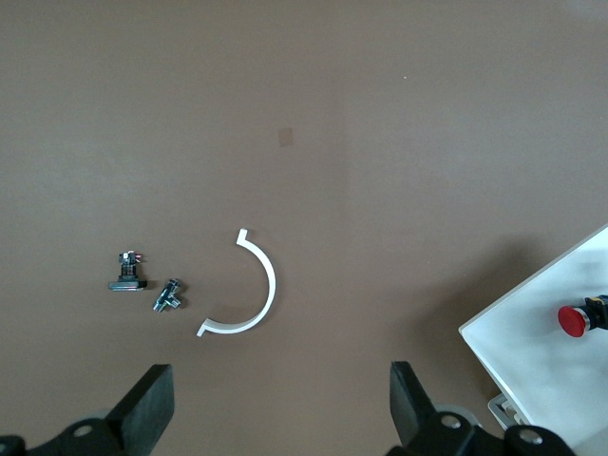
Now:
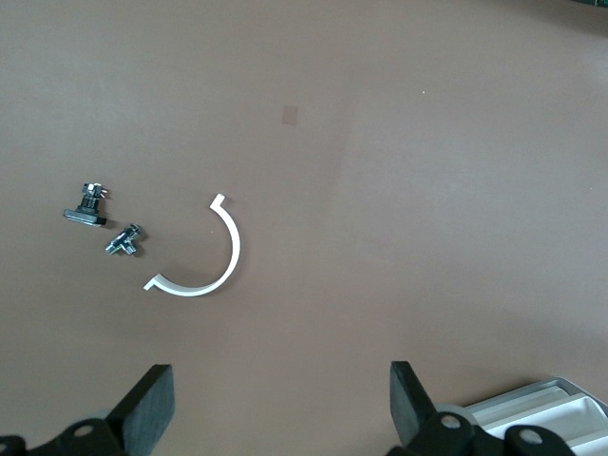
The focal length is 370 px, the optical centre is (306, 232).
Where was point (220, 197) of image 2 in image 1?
[243, 231]
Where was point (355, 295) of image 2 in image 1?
[396, 288]
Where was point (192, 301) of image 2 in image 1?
[243, 336]
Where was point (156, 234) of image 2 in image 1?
[194, 282]
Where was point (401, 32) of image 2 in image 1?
[367, 29]
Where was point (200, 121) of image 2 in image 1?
[206, 167]
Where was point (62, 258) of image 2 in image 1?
[117, 328]
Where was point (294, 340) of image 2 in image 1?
[350, 347]
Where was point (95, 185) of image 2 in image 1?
[129, 253]
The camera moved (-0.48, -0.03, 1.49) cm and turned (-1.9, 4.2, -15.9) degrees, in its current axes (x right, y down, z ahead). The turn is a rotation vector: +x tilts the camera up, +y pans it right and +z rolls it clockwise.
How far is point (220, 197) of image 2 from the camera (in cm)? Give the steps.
Match in image 1: (243, 231)
Lens distortion: small
Corrected for the turn = (243, 231) rotated by (1.9, -4.2, 15.9) degrees = (219, 197)
Disparity in x = 219 - 220 = -1 px, too small to triangulate
Depth ≈ 58.7 cm
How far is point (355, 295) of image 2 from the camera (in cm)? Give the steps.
Match in image 1: (396, 288)
Lens distortion: small
Corrected for the turn = (396, 288) rotated by (1.9, -4.2, 15.9) degrees = (351, 293)
Disparity in x = 351 - 355 = -4 px, too small to triangulate
Depth ≈ 61.2 cm
